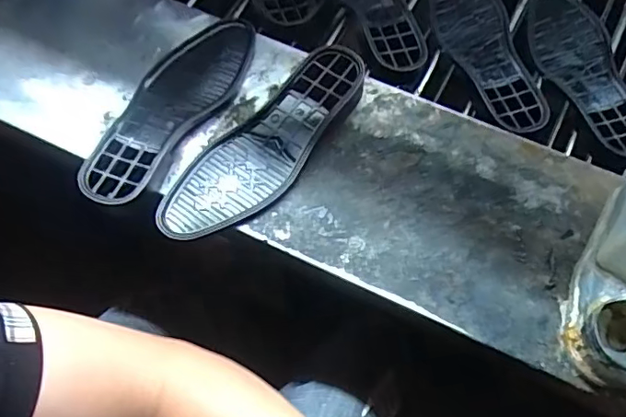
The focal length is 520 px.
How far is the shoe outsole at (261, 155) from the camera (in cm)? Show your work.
Edges: (170, 238), (364, 61)
True size: about 26.8 cm
Size in pixels = sqrt((364 - 170)^2 + (238 - 61)^2) = 263 px
Depth = focal length * true size / size in pixels = 520 * 26.8 / 263 = 53.0 cm
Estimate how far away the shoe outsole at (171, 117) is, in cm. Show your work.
Edges: (249, 24), (83, 195)
True size: about 25.3 cm
Size in pixels = sqrt((249 - 83)^2 + (195 - 24)^2) = 238 px
Depth = focal length * true size / size in pixels = 520 * 25.3 / 238 = 55.3 cm
